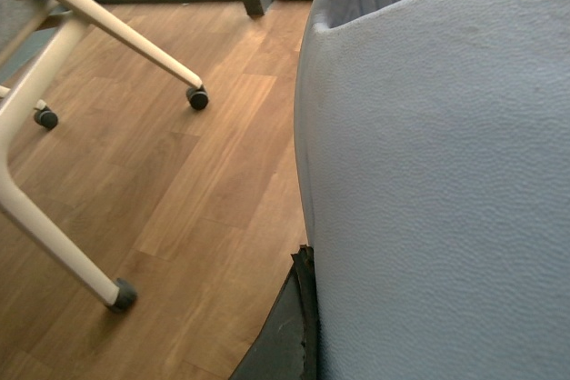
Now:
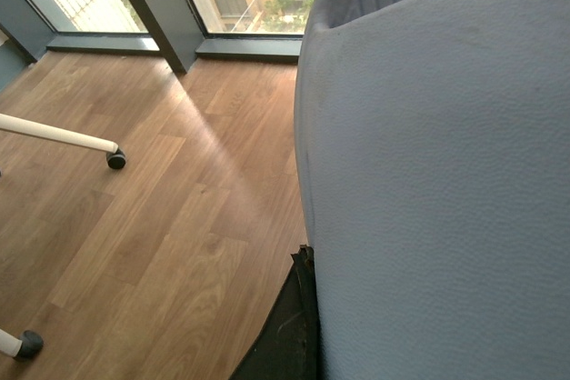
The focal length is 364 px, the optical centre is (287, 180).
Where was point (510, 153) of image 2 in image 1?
moved
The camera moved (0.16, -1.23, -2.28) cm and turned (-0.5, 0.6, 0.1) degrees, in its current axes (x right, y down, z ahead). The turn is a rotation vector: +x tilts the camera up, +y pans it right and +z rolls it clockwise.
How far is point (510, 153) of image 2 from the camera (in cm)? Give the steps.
Match in image 1: it moved, so can't triangulate
Depth by eye: about 6.8 cm
